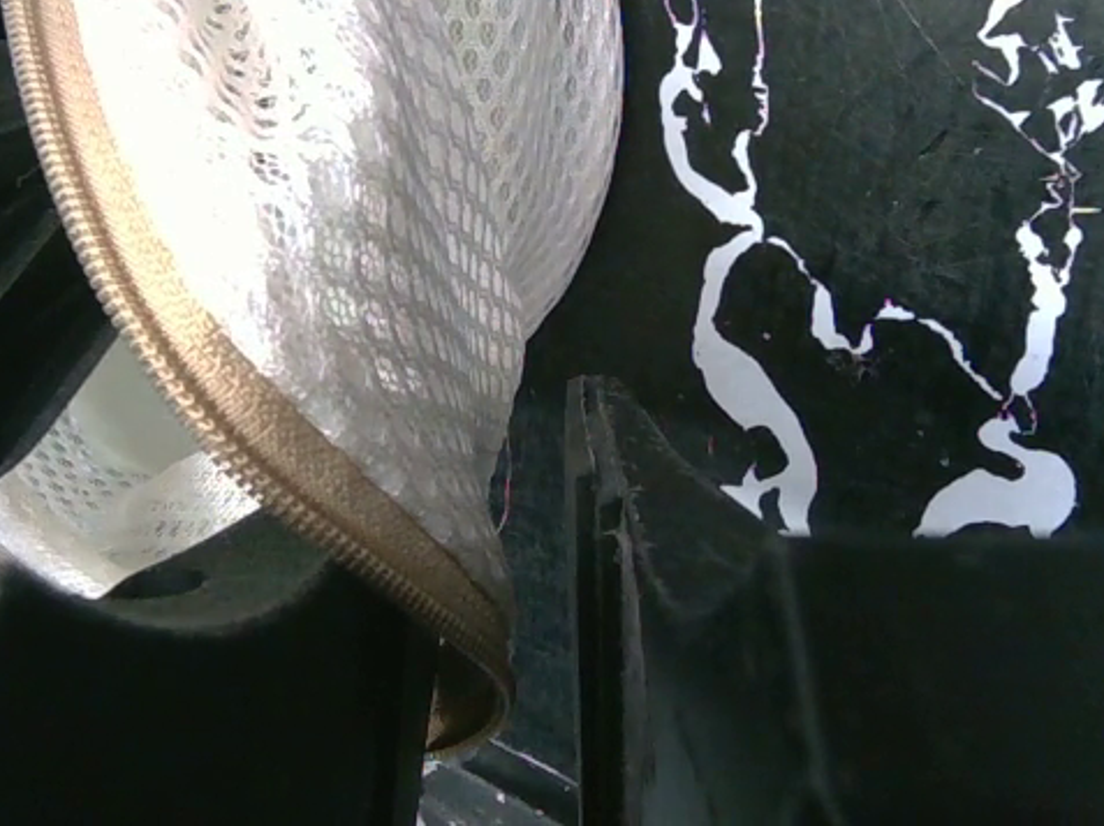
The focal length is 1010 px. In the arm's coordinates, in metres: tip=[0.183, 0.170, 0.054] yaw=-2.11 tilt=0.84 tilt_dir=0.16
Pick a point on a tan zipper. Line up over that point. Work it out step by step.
Tan zipper: at (288, 466)
Spot straight below the gripper: (649, 325)
Gap right in the image ≈ 0.025 m (measured in the arm's xy plane; from this camera angle, the point appears left of the landing spot)
Gap up in the image ≈ 0.020 m (measured in the arm's xy plane; from this camera angle, the point appears below the landing spot)
Image right, in the arm's axes = (cos(yaw), sin(yaw)) = (cos(-2.11), sin(-2.11)) = (-0.513, -0.858)
Image up, in the arm's axes = (-sin(yaw), cos(yaw)) = (0.858, -0.513)
Move = gap right · image right + gap up · image up = 0.025 · (-0.513, -0.858) + 0.020 · (0.858, -0.513) = (0.004, -0.032) m
Goal = tip + move = (0.183, 0.170) + (0.004, -0.032) = (0.187, 0.138) m
Length of the move = √(0.004² + (-0.032)²) = 0.032 m
Lined up before moving (within 0.02 m)? 0.032 ≥ 0.02, so no
